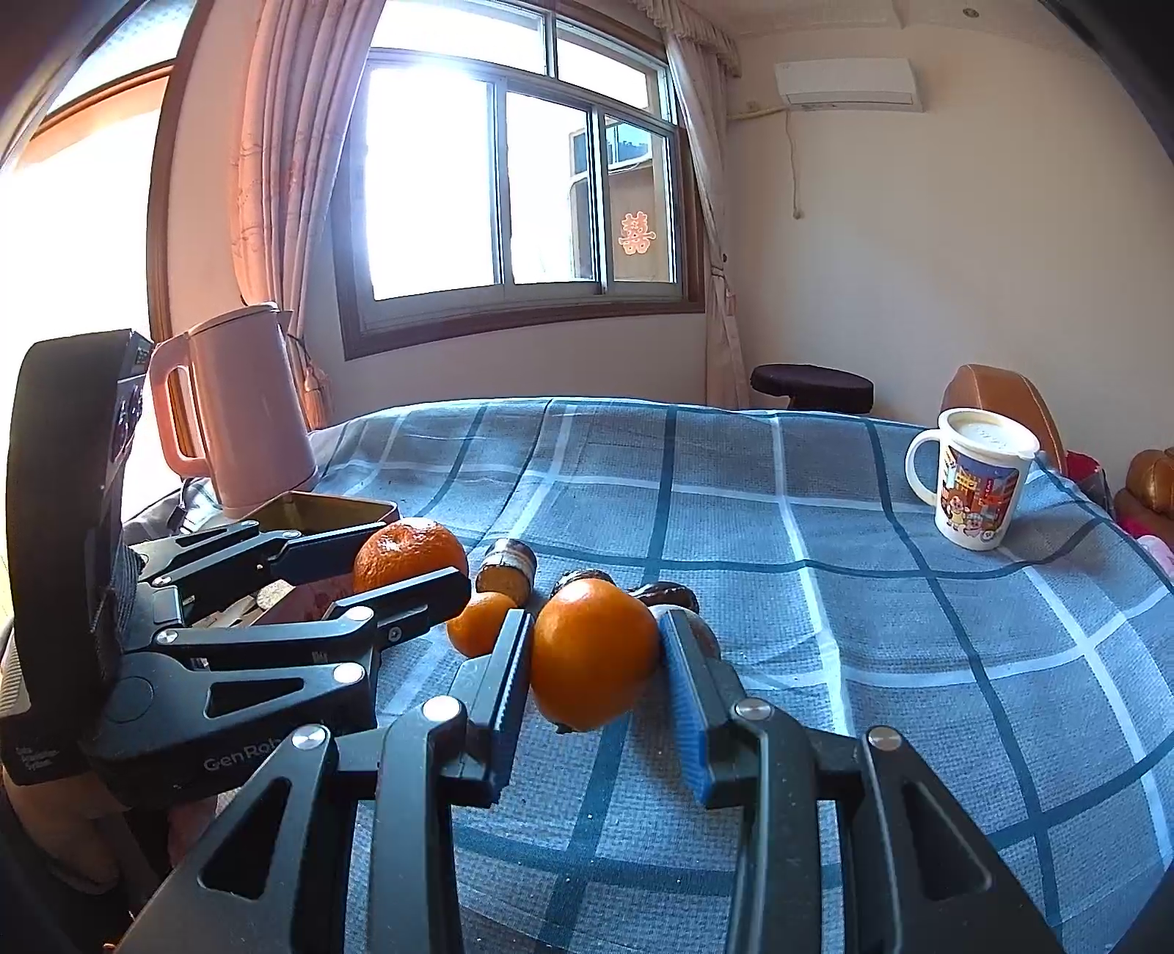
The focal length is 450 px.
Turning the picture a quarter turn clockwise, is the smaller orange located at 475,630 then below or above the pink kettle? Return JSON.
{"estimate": "below"}

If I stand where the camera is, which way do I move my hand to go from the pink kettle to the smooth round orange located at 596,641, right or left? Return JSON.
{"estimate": "right"}

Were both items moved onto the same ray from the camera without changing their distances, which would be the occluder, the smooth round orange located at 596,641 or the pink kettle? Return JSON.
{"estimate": "the smooth round orange"}

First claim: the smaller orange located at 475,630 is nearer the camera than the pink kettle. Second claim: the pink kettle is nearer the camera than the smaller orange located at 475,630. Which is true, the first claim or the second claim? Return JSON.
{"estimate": "the first claim"}

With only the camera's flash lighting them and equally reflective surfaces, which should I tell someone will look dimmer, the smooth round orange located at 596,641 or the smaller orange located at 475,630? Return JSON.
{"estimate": "the smaller orange"}

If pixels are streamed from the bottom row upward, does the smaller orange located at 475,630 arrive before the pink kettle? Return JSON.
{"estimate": "yes"}

